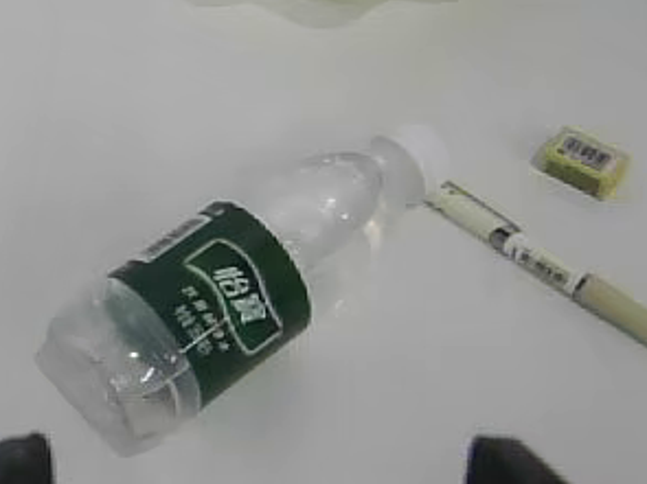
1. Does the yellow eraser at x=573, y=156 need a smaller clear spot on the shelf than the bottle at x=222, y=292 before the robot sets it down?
yes
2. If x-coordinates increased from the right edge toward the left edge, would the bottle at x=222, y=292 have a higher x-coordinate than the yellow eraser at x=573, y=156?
yes
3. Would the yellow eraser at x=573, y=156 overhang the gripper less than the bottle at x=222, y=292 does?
yes
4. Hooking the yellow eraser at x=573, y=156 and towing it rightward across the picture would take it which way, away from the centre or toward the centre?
away from the centre
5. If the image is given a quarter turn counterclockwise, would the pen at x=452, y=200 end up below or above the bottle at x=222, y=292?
above
